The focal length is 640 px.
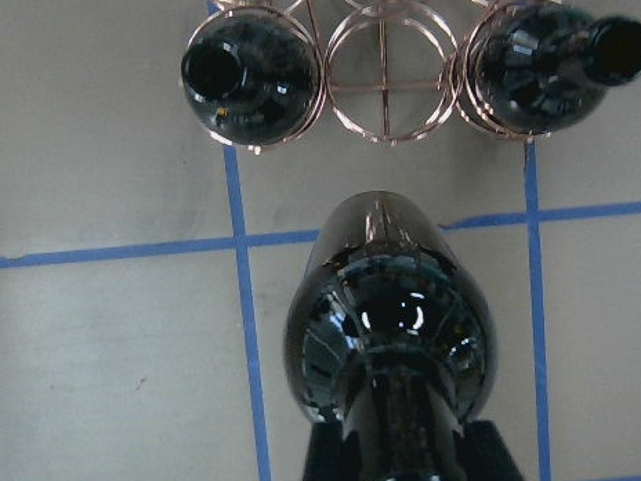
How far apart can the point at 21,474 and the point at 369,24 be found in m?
0.47

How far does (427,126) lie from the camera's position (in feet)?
1.62

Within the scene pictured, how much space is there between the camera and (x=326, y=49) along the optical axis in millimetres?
490

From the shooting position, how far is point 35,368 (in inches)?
21.46

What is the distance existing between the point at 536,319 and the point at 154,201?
32.6 centimetres

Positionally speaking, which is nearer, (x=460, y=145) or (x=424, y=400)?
(x=424, y=400)

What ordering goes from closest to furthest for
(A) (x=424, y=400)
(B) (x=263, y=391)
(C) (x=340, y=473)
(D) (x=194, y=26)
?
(C) (x=340, y=473) < (A) (x=424, y=400) < (D) (x=194, y=26) < (B) (x=263, y=391)

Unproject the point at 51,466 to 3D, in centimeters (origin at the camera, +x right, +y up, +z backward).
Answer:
(-22.6, -19.0, -55.8)

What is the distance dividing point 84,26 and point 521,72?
34.4 centimetres

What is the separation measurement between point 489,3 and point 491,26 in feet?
0.39

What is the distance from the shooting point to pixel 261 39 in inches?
12.78

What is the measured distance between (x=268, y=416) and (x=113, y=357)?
0.448 ft

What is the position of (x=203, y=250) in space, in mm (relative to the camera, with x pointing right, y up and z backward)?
(-94, -8, -523)

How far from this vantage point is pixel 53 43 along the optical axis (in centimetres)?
50.3

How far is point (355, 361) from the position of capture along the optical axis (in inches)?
7.41

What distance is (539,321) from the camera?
0.52 m

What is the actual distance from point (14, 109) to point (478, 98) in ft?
1.19

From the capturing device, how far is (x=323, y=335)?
20.5 centimetres

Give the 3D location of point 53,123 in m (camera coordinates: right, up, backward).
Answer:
(-0.210, 0.092, -0.513)

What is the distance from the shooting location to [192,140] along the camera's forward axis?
51.0 centimetres

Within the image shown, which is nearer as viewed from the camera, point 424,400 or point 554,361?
point 424,400

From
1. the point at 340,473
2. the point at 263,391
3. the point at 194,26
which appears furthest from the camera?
the point at 263,391

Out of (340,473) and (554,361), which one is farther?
(554,361)
